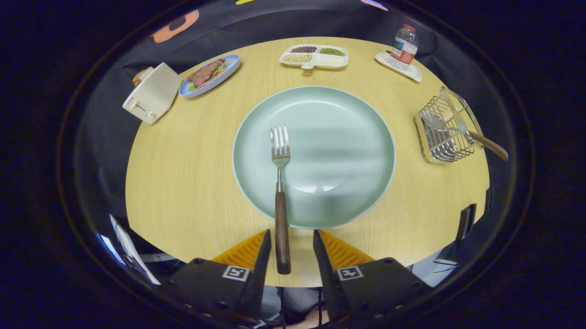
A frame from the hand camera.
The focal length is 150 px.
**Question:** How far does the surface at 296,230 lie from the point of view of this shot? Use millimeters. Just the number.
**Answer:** 157

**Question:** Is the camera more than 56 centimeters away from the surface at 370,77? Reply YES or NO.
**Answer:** NO

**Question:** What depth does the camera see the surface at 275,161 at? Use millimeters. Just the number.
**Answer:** 175

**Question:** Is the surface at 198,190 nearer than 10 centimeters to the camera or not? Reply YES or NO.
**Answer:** NO

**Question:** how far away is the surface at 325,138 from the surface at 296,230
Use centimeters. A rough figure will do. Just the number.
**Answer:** 13

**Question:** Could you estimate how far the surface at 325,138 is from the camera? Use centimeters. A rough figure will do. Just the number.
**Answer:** 18

